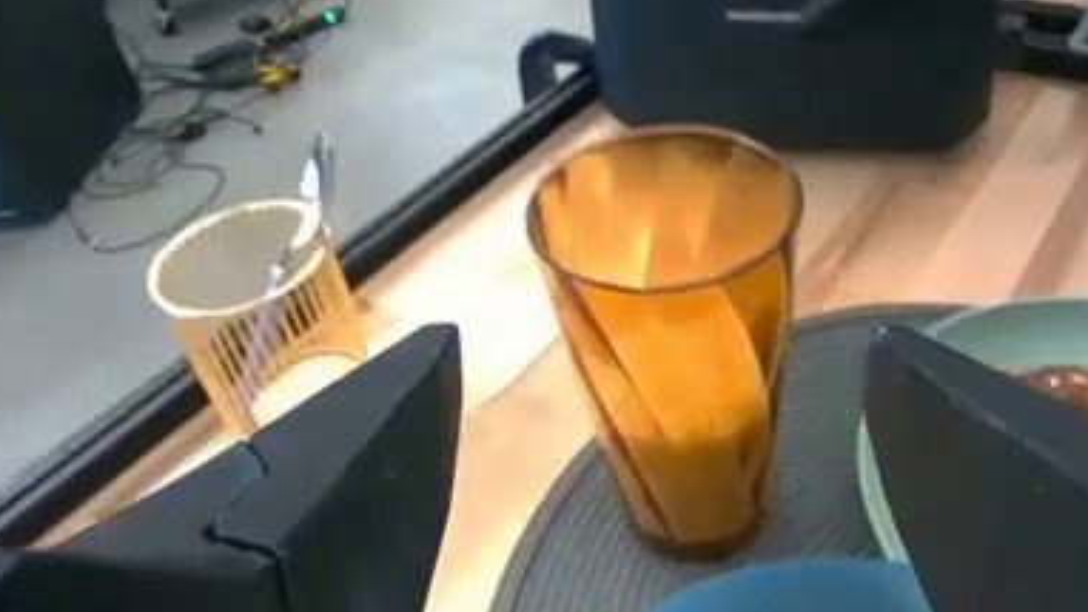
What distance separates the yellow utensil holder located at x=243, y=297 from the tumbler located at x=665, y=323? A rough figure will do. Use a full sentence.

The vector from the yellow utensil holder located at x=243, y=297 to the tumbler located at x=665, y=323 has a length of 22 cm.

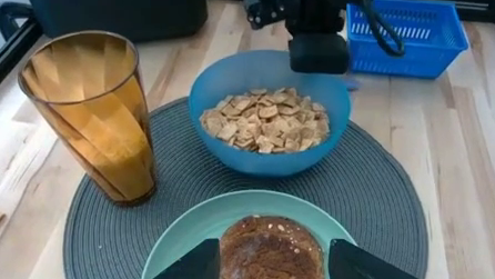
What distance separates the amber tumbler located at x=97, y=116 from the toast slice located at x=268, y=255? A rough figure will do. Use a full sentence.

The vector from the amber tumbler located at x=97, y=116 to the toast slice located at x=268, y=255 has a length of 18 cm.

